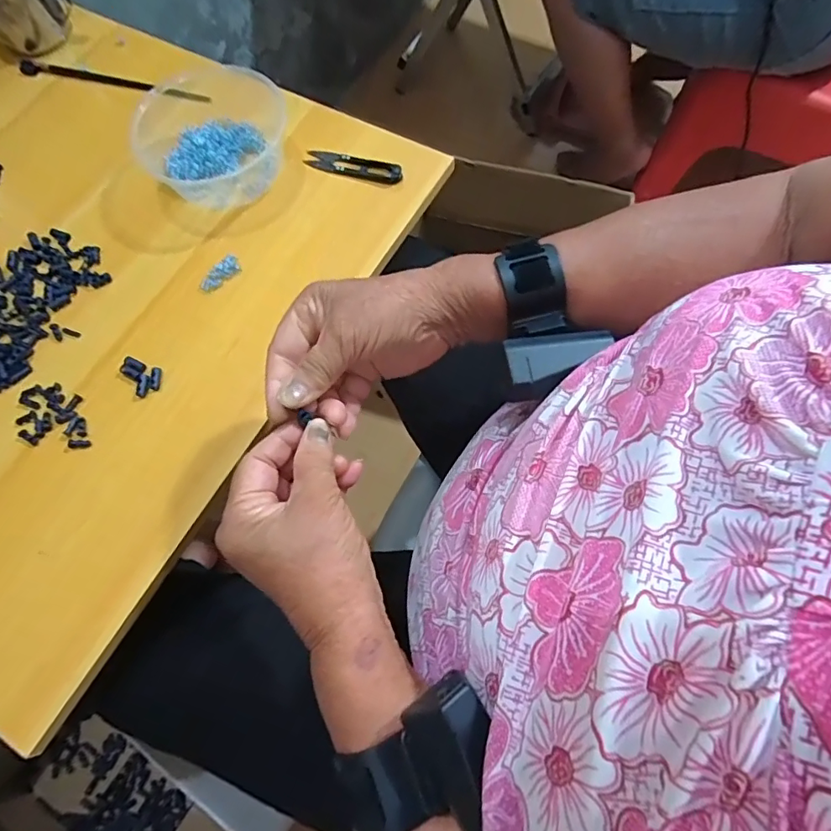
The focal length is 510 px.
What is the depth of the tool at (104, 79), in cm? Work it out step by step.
Edge pixels: (18, 66), (210, 101)
Physical span across the line of sight ≈ 21.5 cm
Span in the image = √((210 - 18)² + (101 - 66)²) = 195 px
Distance = focal length × physical span / span in the image = 510 × 21.5 / 195 = 56.2 cm
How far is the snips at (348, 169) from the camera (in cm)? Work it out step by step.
Edge pixels: (307, 159), (403, 177)
Physical span across the line of sight ≈ 9.8 cm
Span in the image = √((403 - 307)² + (177 - 159)²) = 98 px
Distance = focal length × physical span / span in the image = 510 × 9.8 / 98 = 51.0 cm
